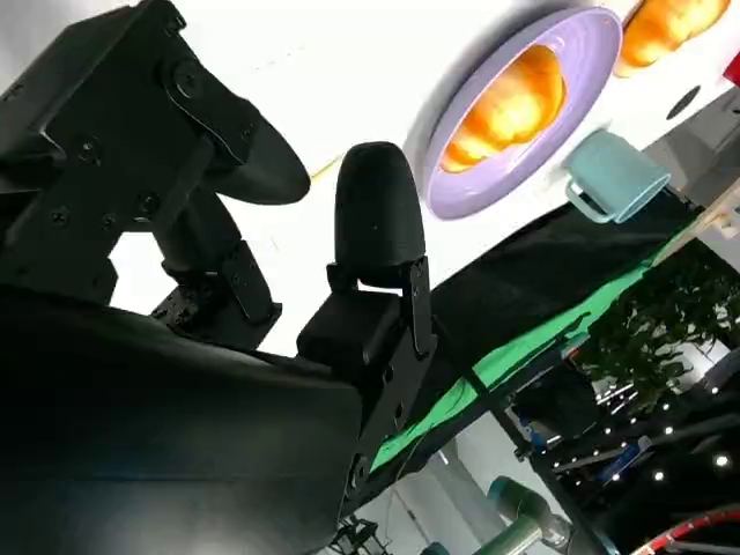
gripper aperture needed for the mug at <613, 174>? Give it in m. around 0.110m
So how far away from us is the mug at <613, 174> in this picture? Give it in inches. around 20.5in
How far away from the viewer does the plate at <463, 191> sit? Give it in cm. around 41.9cm
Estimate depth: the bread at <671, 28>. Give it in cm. around 36.6cm
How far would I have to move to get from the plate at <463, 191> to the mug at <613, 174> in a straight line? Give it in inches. around 8.8in
